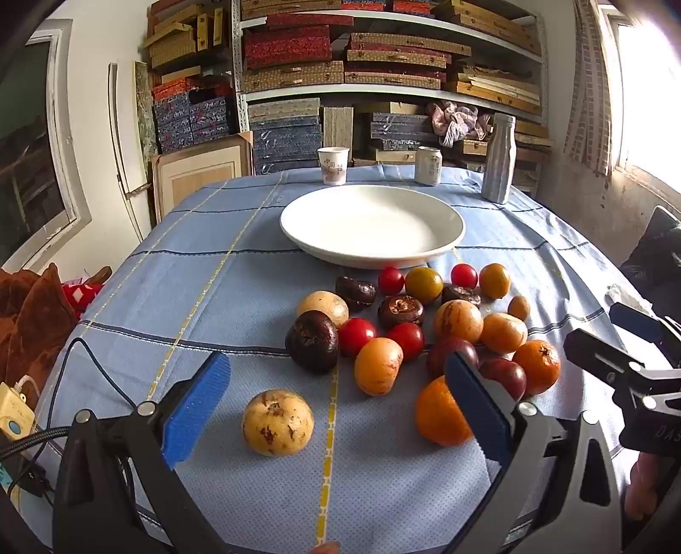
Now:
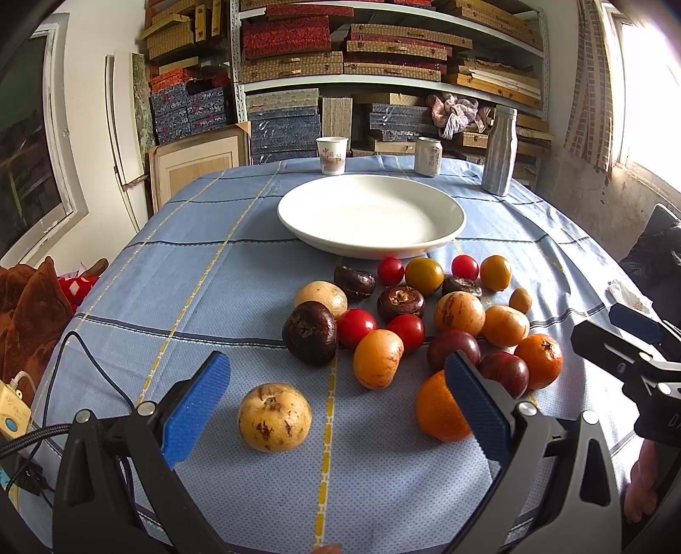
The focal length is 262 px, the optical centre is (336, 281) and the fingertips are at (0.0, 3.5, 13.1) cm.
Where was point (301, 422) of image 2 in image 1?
[303, 427]
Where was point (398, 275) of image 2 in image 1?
[398, 284]
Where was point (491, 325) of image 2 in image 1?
[490, 332]
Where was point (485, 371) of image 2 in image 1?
[485, 375]
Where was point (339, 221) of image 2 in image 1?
[341, 232]
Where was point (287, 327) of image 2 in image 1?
[290, 336]
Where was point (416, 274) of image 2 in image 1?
[416, 283]
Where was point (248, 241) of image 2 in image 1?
[251, 251]
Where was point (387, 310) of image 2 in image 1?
[387, 319]
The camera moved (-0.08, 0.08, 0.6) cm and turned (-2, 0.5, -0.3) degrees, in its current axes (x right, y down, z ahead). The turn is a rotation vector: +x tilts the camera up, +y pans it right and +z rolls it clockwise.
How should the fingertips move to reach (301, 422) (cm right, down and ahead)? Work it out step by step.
Match in image 1: (303, 427)
Lens distortion: too large to triangulate
Depth: about 12.5 cm
Right of the camera: about -1.9 cm
Down from the camera: about 7.6 cm
Offset = (right, down, depth) - fingertips = (-1.9, 7.6, 12.5) - (0.0, 3.5, 13.1) = (-1.9, 4.1, -0.6) cm
Between the fingers? no
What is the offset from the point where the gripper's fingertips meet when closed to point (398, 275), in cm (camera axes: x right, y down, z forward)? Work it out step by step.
Match in image 1: (398, 284)
Lens distortion: small
With the camera's turn undone = (398, 284) rotated by (2, -0.5, 0.3) degrees = (396, 275)
Parallax in x = 396 - 398 = -2 px, too small to triangulate
Depth: about 24.8 cm
Right of the camera = (x - centre x) * depth / focal length = (398 - 336) * 24.8 / 262 = 5.9 cm
Down from the camera = (y - centre y) * depth / focal length = (275 - 281) * 24.8 / 262 = -0.6 cm
Offset = (right, down, depth) - fingertips = (5.9, -0.6, 24.8) - (0.0, 3.5, 13.1) = (5.9, -4.1, 11.7) cm
Between the fingers? no
